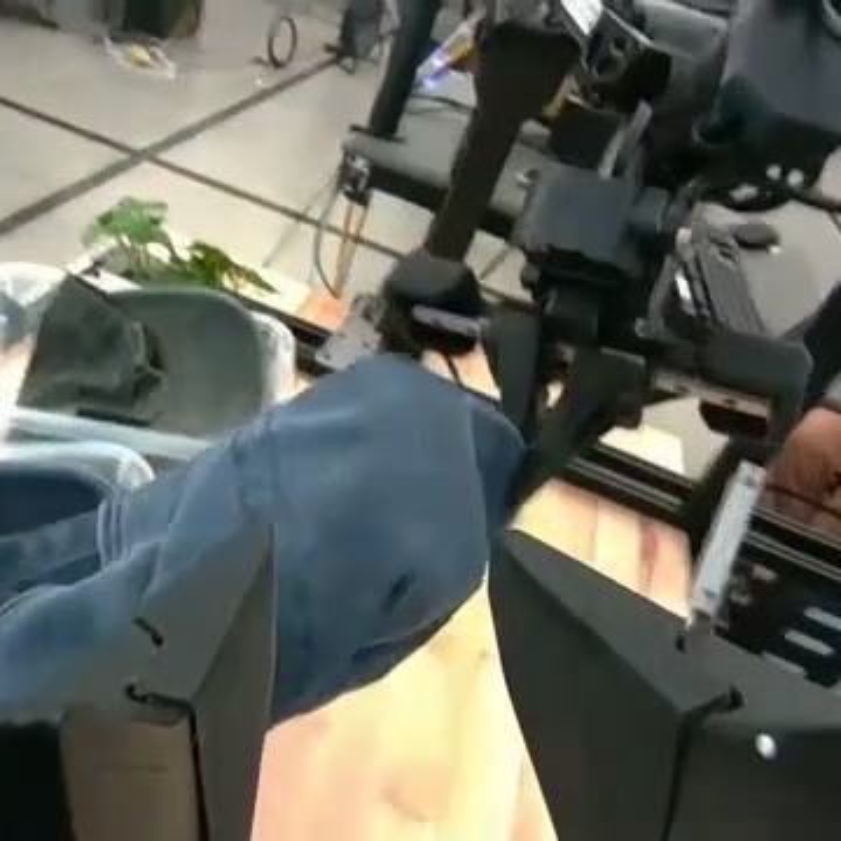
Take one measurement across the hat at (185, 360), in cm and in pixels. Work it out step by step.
Physical size ≈ 19.5 cm
Opposite edges: (39, 336), (265, 374)
Size in pixels = √((265 - 39)² + (374 - 336)²) = 229 px
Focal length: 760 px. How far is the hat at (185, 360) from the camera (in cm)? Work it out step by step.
Distance from the camera = focal length × physical size / size in pixels = 760 × 19.5 / 229 = 64.7 cm
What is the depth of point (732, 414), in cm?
33.3
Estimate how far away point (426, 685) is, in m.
0.586
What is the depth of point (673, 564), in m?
0.767
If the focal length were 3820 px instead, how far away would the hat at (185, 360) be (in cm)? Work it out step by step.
Distance from the camera = focal length × physical size / size in pixels = 3820 × 19.5 / 229 = 325.3 cm
